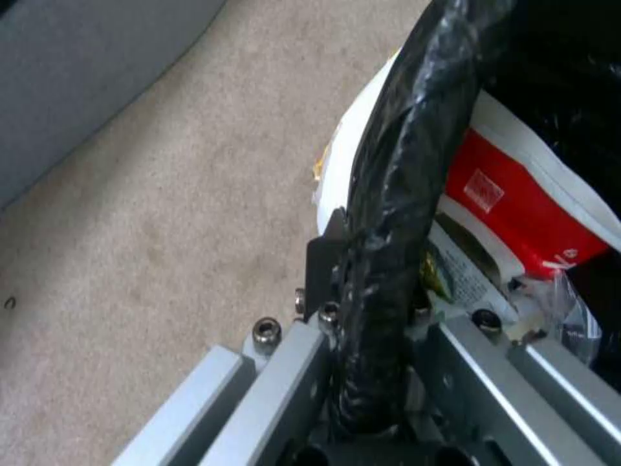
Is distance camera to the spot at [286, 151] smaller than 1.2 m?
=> yes
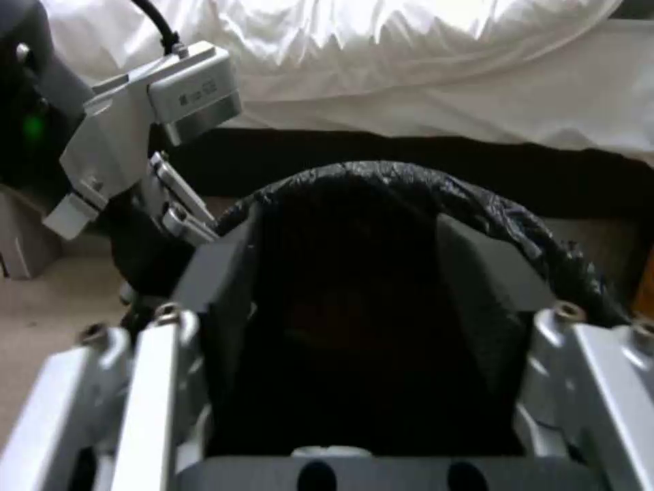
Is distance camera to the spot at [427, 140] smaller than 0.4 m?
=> no
